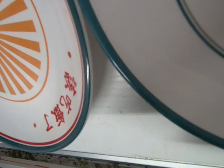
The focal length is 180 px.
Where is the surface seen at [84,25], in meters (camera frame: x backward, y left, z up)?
(-0.086, 0.013, 0.026)

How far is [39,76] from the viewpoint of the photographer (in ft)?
0.44

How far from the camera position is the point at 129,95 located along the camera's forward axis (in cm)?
11.2

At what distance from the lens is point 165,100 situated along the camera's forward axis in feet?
0.33

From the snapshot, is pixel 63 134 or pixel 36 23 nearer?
pixel 36 23

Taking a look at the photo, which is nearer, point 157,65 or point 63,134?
point 157,65

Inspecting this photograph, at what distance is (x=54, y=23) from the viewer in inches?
4.17

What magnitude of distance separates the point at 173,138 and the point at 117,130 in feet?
0.13

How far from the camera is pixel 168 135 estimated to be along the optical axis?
11.3 cm

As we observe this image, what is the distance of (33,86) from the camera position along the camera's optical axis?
0.14 metres

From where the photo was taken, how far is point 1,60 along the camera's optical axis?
0.14 metres

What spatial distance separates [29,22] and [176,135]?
11.2cm

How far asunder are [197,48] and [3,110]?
17.9cm

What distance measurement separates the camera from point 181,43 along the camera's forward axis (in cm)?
8.2

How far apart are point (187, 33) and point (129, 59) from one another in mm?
33

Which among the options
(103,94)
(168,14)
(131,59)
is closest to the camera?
(168,14)

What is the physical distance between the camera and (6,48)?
0.14 m

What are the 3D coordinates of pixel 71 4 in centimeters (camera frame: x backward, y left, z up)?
(-8.3, 1.8, 3.4)

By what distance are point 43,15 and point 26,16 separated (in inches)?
0.52

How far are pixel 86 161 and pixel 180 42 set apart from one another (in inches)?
5.59

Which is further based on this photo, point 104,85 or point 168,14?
point 104,85

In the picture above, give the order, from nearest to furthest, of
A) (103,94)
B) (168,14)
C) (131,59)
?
1. (168,14)
2. (131,59)
3. (103,94)

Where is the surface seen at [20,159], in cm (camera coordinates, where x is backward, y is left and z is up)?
(-24.5, 11.9, -9.3)
